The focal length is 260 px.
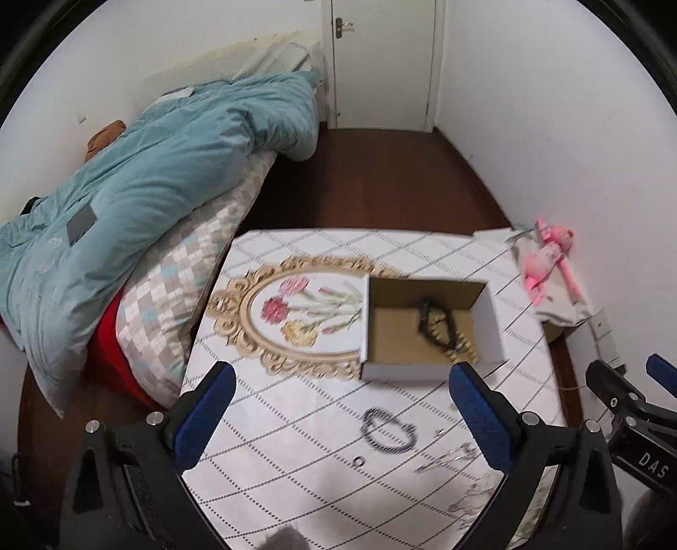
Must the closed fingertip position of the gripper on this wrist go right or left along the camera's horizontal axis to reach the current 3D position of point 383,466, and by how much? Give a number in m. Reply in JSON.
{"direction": "right", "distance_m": 0.049}

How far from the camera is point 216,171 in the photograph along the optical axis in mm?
464

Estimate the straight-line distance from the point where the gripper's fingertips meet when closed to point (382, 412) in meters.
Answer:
0.203

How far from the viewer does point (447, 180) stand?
4.622ft

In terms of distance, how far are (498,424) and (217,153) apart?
0.597m

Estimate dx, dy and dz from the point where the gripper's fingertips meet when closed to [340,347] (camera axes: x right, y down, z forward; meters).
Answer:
(0.000, 0.046, 0.212)

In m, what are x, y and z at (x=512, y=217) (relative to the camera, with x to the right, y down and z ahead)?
(0.829, -0.338, 1.028)

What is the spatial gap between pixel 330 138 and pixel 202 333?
1.886 m

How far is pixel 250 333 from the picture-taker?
0.356 m

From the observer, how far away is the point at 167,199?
0.379 meters

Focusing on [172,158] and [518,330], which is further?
[172,158]

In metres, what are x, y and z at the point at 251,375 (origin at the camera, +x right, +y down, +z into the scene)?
(-0.120, 0.118, 0.318)

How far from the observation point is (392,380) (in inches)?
12.11

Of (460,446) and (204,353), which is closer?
(460,446)

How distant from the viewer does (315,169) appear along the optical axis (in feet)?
4.800

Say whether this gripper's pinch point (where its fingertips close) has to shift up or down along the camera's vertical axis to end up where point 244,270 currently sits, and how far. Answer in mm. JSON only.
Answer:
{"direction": "up", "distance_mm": 64}

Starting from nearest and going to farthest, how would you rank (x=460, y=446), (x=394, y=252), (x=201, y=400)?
(x=201, y=400) < (x=460, y=446) < (x=394, y=252)

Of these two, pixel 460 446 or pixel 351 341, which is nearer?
pixel 460 446

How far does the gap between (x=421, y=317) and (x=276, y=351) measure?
20.0 cm

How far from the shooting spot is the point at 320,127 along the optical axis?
1920 mm

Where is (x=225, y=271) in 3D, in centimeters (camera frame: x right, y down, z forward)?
(-20.4, -2.8, 42.5)

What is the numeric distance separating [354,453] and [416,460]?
75 mm

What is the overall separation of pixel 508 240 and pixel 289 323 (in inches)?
31.56

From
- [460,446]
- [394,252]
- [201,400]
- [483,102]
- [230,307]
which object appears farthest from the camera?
[483,102]

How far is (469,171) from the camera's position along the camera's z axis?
4.633ft

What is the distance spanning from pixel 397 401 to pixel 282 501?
0.191 metres

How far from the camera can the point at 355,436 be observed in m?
0.271
